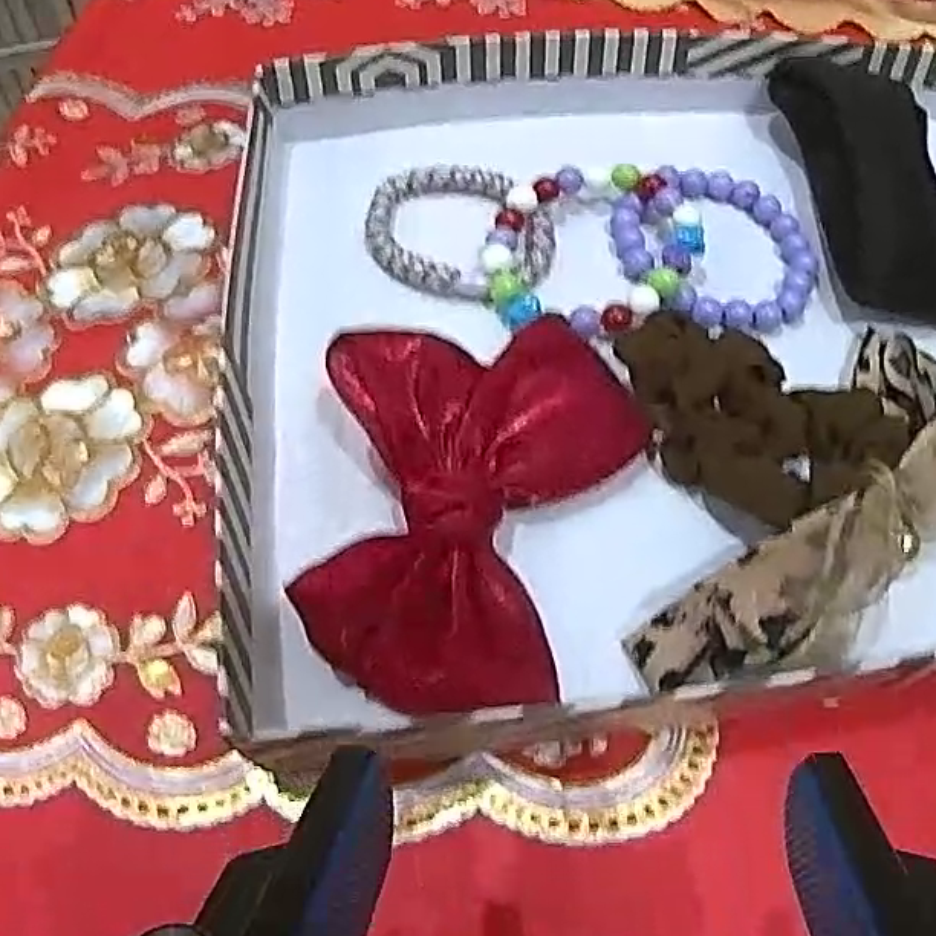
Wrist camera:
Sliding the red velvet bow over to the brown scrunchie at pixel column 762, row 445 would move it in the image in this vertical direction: up.
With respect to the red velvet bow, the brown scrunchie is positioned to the right in the frame.
